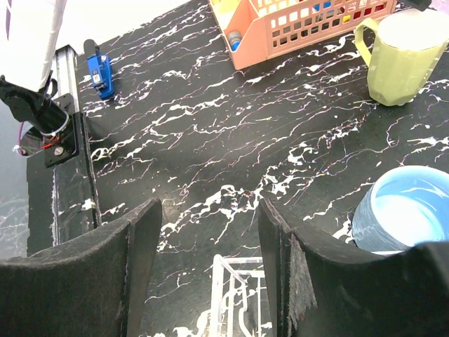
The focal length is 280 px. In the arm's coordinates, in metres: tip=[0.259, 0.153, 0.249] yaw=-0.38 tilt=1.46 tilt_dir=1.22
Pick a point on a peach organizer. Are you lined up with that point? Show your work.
Peach organizer: pixel (273, 27)
Where the gripper would land if it went straight down: (258, 285)
Error right in the image ≈ 0.070 m
Error up in the image ≈ 0.417 m
Image right, in the arm's axes = (cos(yaw), sin(yaw)) = (cos(-0.38), sin(-0.38)) = (0.929, -0.371)
Image up, in the arm's axes = (-sin(yaw), cos(yaw)) = (0.371, 0.929)
Move = error right × image right + error up × image up = 0.070 × (0.929, -0.371) + 0.417 × (0.371, 0.929) = (0.220, 0.361) m
Goal = tip + move = (0.259, 0.153) + (0.220, 0.361) = (0.479, 0.514) m
Length of the move = √(0.220² + 0.361²) = 0.423 m
Lined up (within 0.02 m)? 0.423 ≥ 0.02, so no
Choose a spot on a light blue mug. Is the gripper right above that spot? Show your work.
Light blue mug: pixel (403, 212)
Where the gripper would land if it went straight down: (258, 285)
Error right in the image ≈ 0.187 m
Error up in the image ≈ 0.071 m
Image right, in the arm's axes = (cos(yaw), sin(yaw)) = (cos(-0.38), sin(-0.38)) = (0.929, -0.371)
Image up, in the arm's axes = (-sin(yaw), cos(yaw)) = (0.371, 0.929)
Move = error right × image right + error up × image up = 0.187 × (0.929, -0.371) + 0.071 × (0.371, 0.929) = (0.200, -0.003) m
Goal = tip + move = (0.259, 0.153) + (0.200, -0.003) = (0.459, 0.150) m
Length of the move = √(0.200² + (-0.003)²) = 0.200 m
Lined up (within 0.02 m)? 0.200 ≥ 0.02, so no
